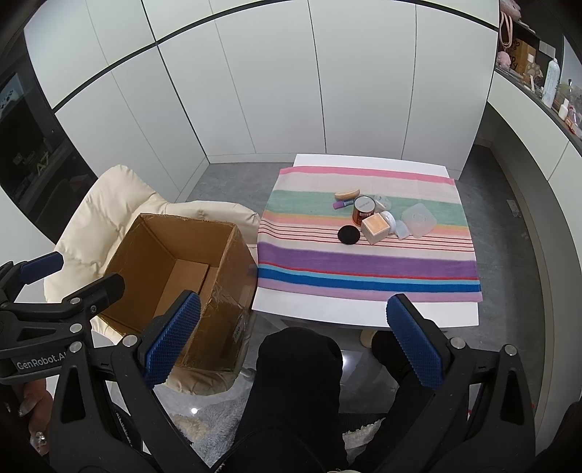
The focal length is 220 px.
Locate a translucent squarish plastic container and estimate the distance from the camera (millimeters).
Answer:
(418,219), 538 millimeters

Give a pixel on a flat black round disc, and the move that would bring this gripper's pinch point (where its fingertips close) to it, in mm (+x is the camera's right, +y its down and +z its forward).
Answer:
(348, 234), offset (139, -23, 413)

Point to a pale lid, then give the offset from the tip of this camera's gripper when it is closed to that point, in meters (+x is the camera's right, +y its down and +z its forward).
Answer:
(363, 210), offset (0.169, -0.082, 0.382)

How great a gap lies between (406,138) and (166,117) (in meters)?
1.407

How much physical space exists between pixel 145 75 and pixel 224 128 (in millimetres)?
647

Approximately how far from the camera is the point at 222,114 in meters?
1.210

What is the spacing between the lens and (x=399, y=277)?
1.518 ft

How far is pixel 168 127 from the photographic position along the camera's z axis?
1.124 metres

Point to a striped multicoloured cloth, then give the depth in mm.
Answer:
[366, 262], 499 mm

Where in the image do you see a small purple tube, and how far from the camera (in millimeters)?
(339,204), 594 millimeters

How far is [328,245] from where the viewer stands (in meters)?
0.541

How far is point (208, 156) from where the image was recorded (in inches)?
61.13

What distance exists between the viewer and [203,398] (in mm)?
702

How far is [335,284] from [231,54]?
1164mm

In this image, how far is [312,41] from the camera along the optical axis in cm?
75.3

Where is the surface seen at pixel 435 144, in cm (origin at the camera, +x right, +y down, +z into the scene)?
(82.4, -48.4, 102.4)

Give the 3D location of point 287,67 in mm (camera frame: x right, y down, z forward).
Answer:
(-20, -799, 893)

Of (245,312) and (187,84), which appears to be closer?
(245,312)

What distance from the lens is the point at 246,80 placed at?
99.5 centimetres

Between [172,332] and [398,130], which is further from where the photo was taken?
[398,130]

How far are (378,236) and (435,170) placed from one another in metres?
0.386

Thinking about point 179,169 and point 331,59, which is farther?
point 179,169
